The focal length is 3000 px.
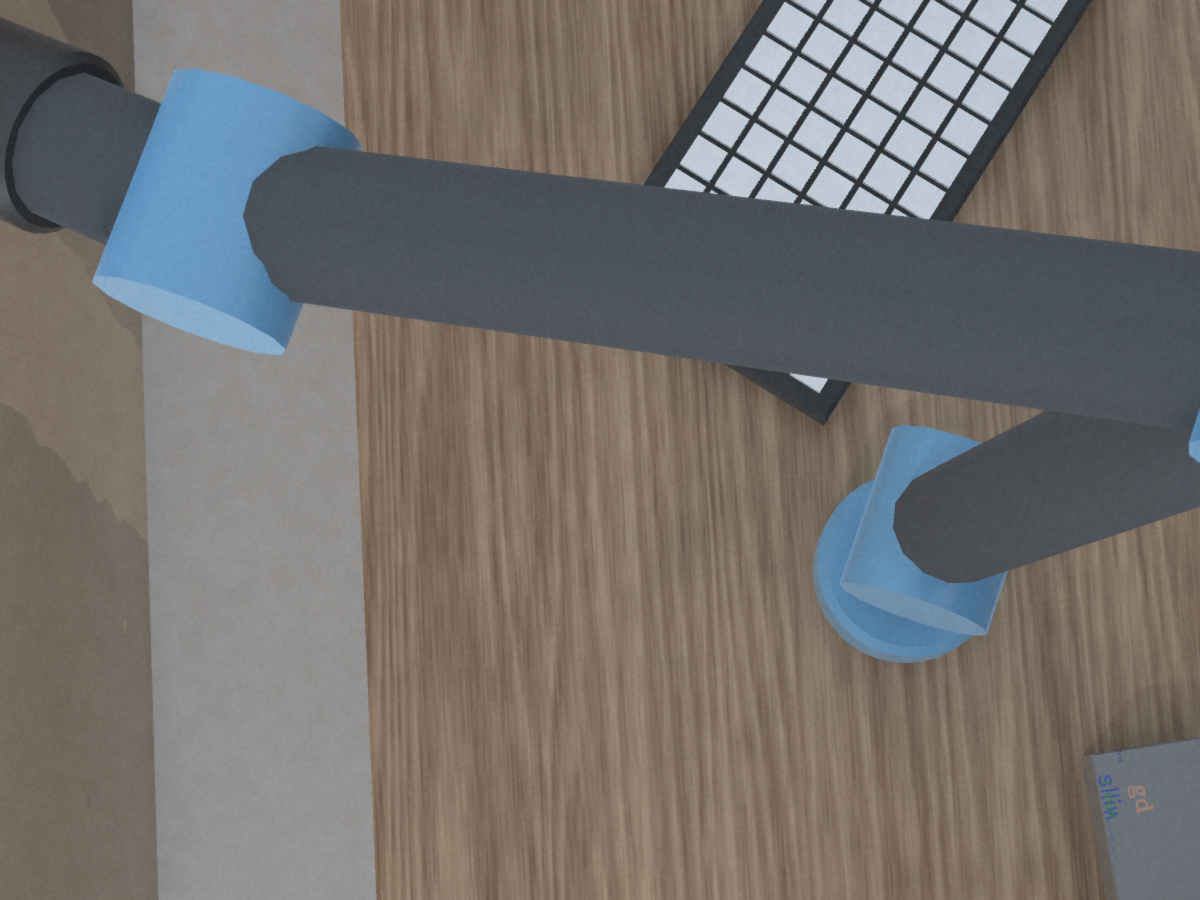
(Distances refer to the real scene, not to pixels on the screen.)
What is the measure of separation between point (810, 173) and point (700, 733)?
26.3 cm

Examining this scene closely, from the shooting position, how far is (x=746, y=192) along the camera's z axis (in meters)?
1.385

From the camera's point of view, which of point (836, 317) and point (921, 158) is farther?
point (921, 158)

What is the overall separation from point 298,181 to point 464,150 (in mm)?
511

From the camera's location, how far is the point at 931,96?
1.393m

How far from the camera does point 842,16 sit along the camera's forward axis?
1399mm

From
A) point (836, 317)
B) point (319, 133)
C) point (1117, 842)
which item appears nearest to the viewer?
point (836, 317)

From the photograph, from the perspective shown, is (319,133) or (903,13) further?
(903,13)

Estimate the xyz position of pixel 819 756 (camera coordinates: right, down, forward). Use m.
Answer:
(0.099, 0.139, 1.359)

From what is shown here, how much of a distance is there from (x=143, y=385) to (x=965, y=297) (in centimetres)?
149.5

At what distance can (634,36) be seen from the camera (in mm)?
1415

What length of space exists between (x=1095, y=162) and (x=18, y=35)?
0.609 meters

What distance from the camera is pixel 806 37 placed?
1.401 metres

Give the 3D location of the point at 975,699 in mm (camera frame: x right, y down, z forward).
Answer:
(171, 113, 1364)

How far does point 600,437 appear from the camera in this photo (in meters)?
1.382

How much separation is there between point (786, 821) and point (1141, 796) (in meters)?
0.158

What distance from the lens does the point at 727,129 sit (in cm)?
139.0

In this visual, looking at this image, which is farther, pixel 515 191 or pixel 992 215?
pixel 992 215

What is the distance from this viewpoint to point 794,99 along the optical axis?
4.579 ft

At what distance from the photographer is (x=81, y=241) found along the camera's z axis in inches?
77.63

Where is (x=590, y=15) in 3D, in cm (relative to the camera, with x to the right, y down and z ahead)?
(-0.4, -20.5, 141.6)

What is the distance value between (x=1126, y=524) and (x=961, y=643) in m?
0.379

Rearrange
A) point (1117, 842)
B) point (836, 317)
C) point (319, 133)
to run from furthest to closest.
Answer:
point (1117, 842), point (319, 133), point (836, 317)
